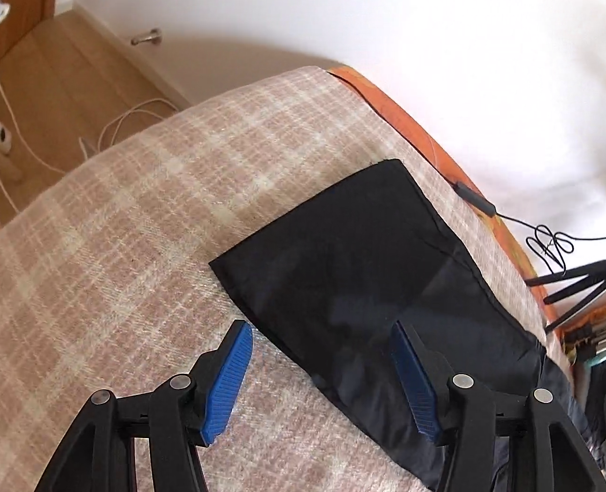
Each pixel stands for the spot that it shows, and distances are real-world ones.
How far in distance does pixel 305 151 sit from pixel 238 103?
0.071 metres

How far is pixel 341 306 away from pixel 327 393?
5.2 cm

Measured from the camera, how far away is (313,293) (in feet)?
0.532

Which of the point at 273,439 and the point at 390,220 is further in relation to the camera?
the point at 390,220

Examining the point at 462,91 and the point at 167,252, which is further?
the point at 462,91

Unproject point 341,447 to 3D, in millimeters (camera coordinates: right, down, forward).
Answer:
(19, 113, 132)

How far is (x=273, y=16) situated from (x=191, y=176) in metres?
0.399

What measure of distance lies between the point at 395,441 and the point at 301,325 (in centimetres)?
9.6

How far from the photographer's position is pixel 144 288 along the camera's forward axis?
0.418 feet

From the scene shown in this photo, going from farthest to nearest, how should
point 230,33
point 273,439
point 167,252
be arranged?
point 230,33 > point 167,252 > point 273,439

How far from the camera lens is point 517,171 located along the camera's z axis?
327 millimetres

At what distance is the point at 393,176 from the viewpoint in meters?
0.250

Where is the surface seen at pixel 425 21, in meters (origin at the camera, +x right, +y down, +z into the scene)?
(0.155, -0.300, 0.271)

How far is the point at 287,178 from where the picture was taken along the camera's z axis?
20.0cm

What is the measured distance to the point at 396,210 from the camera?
0.753 feet

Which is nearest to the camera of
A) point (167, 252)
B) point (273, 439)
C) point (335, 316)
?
point (273, 439)

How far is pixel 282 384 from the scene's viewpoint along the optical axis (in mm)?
136

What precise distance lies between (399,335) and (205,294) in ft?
0.313

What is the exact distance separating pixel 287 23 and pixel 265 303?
1.487ft

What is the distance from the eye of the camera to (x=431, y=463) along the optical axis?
0.140 meters

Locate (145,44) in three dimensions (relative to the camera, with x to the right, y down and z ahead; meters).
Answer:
(-0.426, -0.530, 0.538)

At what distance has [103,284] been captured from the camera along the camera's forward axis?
117 millimetres
